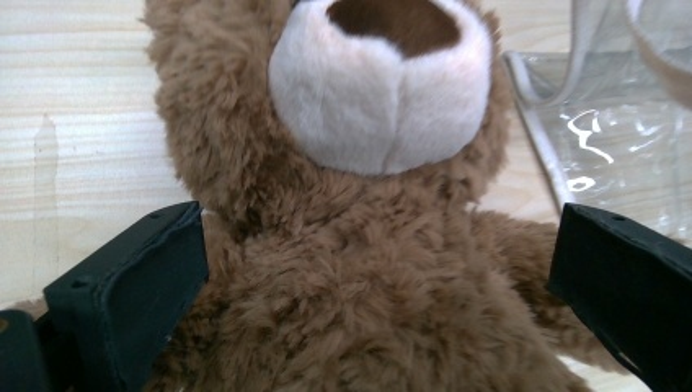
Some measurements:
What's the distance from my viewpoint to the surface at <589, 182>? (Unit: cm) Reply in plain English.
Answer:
Somewhere near 24.0cm.
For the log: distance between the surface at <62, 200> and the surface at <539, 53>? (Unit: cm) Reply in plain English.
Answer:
Approximately 31.8cm.
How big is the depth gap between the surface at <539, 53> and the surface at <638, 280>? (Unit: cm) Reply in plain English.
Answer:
The surface at <539, 53> is farther by 19.7cm.
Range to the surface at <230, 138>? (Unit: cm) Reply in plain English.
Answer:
The depth is 11.6cm.
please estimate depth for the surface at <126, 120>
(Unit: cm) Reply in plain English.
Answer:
I'd estimate 18.9cm.
